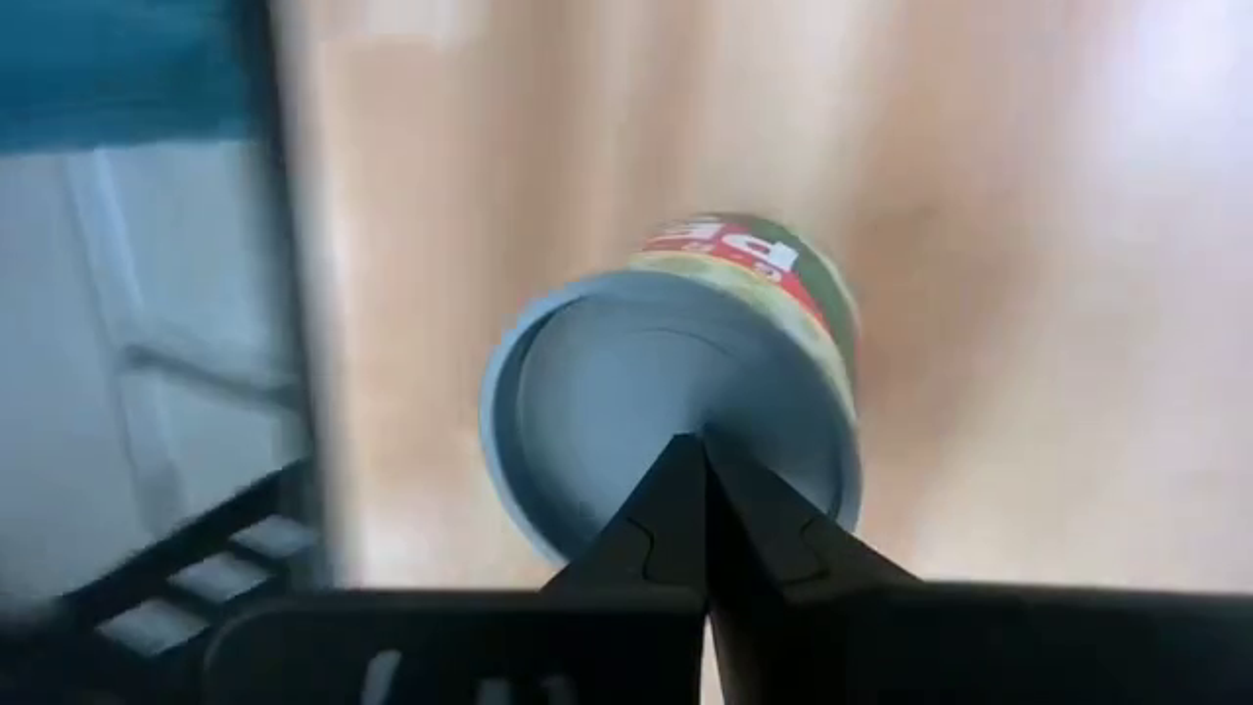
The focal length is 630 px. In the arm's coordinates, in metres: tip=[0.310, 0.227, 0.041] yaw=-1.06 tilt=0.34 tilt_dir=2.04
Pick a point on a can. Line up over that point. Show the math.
Can: pixel (694, 341)
Spot straight below the gripper: (745, 375)
Offset right in the image ≈ -0.002 m
Offset up in the image ≈ 0.023 m
Image right, in the arm's axes = (cos(yaw), sin(yaw)) = (cos(-1.06), sin(-1.06)) = (0.489, -0.872)
Image up, in the arm's axes = (-sin(yaw), cos(yaw)) = (0.872, 0.489)
Move = offset right × image right + offset up × image up = -0.002 × (0.489, -0.872) + 0.023 × (0.872, 0.489) = (0.019, 0.013) m
Target = tip + move = (0.310, 0.227) + (0.019, 0.013) = (0.329, 0.240) m
Length of the move = √(0.019² + 0.013²) = 0.023 m
Lined up already (within 0.02 m)? 0.023 ≥ 0.02, so no
